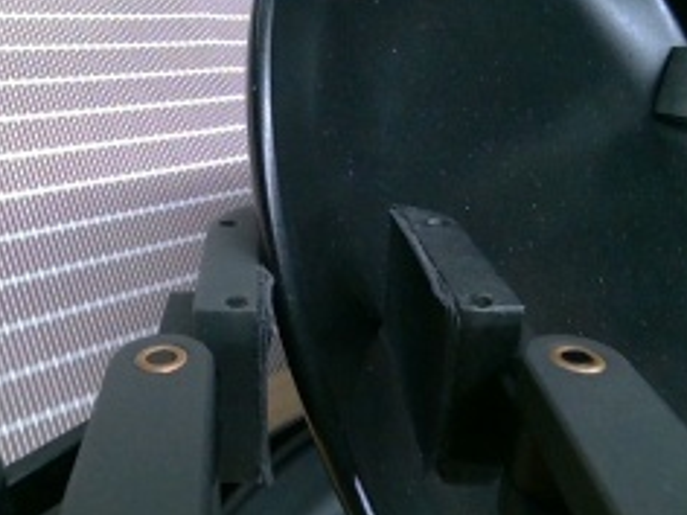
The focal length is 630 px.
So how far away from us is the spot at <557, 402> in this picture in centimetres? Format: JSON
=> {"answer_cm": 6.8}
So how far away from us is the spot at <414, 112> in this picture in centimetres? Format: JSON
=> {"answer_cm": 15.9}
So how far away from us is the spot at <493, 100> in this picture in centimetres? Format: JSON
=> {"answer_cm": 18.0}
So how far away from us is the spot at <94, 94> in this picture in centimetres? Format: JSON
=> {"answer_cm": 20.5}
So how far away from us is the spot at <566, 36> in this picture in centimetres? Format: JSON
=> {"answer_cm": 20.3}
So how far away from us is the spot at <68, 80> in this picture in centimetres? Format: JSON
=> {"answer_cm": 20.1}
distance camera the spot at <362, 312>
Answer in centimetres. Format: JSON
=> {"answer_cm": 11.3}
